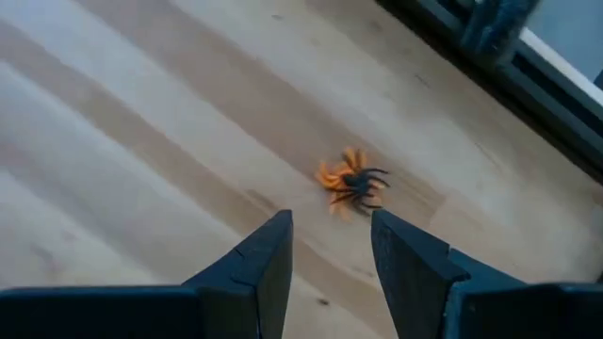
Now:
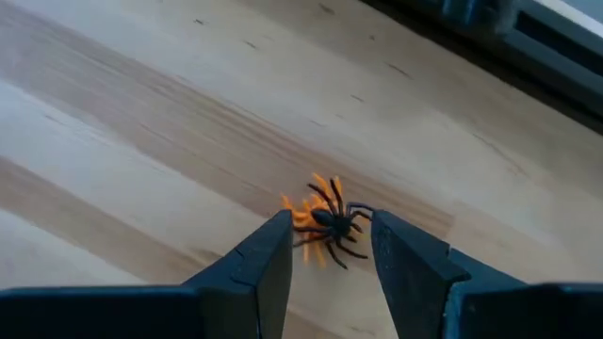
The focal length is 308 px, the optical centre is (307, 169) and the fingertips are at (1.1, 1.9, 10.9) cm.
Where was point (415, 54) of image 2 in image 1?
[435, 70]
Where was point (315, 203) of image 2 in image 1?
[344, 169]
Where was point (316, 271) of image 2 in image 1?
[341, 225]
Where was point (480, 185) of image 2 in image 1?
[468, 177]
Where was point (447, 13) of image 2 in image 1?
[464, 43]
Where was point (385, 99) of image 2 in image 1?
[409, 101]
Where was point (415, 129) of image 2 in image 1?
[427, 127]
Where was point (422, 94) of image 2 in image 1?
[436, 102]
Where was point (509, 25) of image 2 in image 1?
[507, 60]
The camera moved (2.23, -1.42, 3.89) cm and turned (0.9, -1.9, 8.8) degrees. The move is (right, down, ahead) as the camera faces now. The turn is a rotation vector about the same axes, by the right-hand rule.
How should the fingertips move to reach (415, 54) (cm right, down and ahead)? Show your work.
Match in image 1: (435, 70)
Lens distortion: small
Corrected for the turn = (435, 70) rotated by (-0.9, 1.9, -8.8) degrees = (430, 55)
Shift in x = 430 - 415 = 15 px
Pixels from centre = 430 - 307 = 123 px
Depth = (focal length · move right - pixels from centre · move ahead) / shift = (308 · 2.23 - 123 · 3.89) / 15 = (686.84 - 478.47) / 15 = 208.37 / 15 = 13.9 cm
Right of the camera = (x - centre x) · depth / focal length = (415 - 307) · 13.9 / 308 = 4.9 cm
Down from the camera = (y - centre y) · depth / focal length = (54 - 169) · 13.9 / 308 = -5.2 cm
Offset = (right, down, depth) - fingertips = (4.9, -5.2, 13.9) - (1.1, 1.9, 10.9) = (3.8, -7.1, 3.0) cm
Between the fingers? no
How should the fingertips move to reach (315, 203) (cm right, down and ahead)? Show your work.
Match in image 1: (344, 169)
Lens distortion: small
Corrected for the turn = (344, 169) rotated by (-0.9, 1.9, -8.8) degrees = (354, 167)
Shift in x = 354 - 315 = 39 px
Pixels from centre = 354 - 307 = 47 px
Depth = (focal length · move right - pixels from centre · move ahead) / shift = (308 · 2.23 - 47 · 3.89) / 39 = (686.84 - 182.83) / 39 = 504.01 / 39 = 12.9 cm
Right of the camera = (x - centre x) · depth / focal length = (315 - 307) · 12.9 / 308 = 0.3 cm
Down from the camera = (y - centre y) · depth / focal length = (203 - 169) · 12.9 / 308 = 1.4 cm
Offset = (right, down, depth) - fingertips = (0.3, 1.4, 12.9) - (1.1, 1.9, 10.9) = (-0.8, -0.5, 2.0) cm
Between the fingers? no
